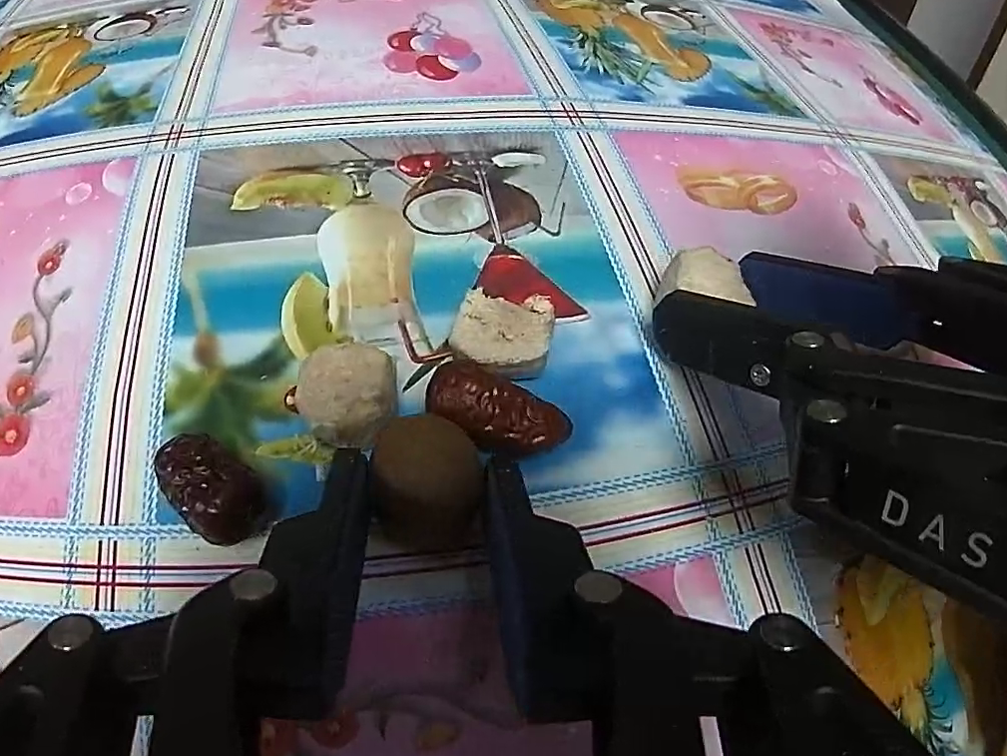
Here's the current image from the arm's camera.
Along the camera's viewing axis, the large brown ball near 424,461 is 4 in out.
